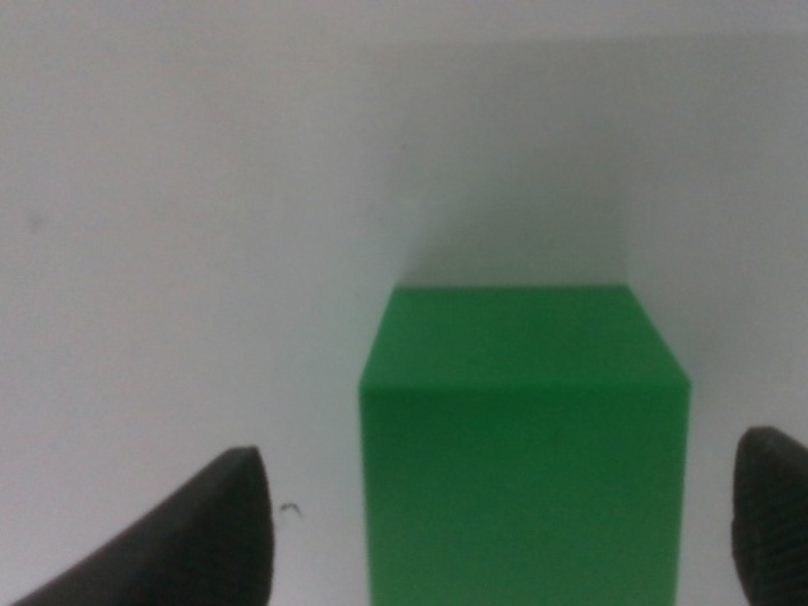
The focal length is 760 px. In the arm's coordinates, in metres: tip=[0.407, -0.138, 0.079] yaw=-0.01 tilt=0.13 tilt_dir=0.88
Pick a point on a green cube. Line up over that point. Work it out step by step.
Green cube: pixel (524, 441)
Spot straight below the gripper: (508, 501)
Offset right in the picture ≈ 0.003 m
Offset up in the picture ≈ 0.011 m
Picture right, in the arm's axes = (cos(yaw), sin(yaw)) = (cos(-0.01), sin(-0.01)) = (1.000, -0.010)
Picture up, in the arm's axes = (-sin(yaw), cos(yaw)) = (0.010, 1.000)
Move = offset right × picture right + offset up × picture up = 0.003 × (1.000, -0.010) + 0.011 × (0.010, 1.000) = (0.003, 0.011) m
Goal = tip + move = (0.407, -0.138) + (0.003, 0.011) = (0.410, -0.127) m
Distance to move = √(0.003² + 0.011²) = 0.011 m
Lined up to begin with (within 0.02 m)? 0.011 < 0.02, so yes
